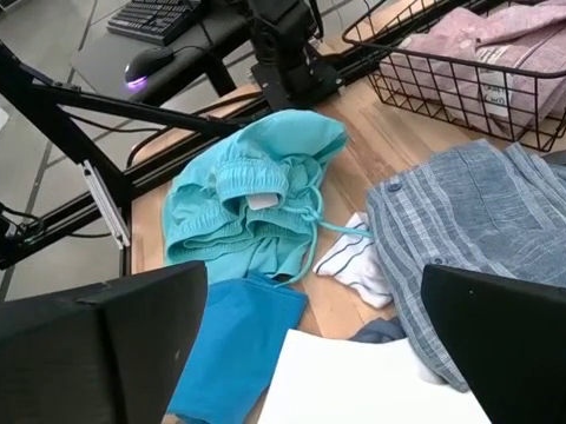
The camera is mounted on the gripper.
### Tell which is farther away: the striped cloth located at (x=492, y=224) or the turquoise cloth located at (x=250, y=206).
the turquoise cloth

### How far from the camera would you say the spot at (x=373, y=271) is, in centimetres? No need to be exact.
41 cm

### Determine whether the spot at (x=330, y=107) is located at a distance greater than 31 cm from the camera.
yes

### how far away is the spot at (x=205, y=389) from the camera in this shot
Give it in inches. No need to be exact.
14 in

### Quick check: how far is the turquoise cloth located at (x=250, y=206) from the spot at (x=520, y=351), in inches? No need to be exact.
15 in

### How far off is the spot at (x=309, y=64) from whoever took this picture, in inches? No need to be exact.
25 in

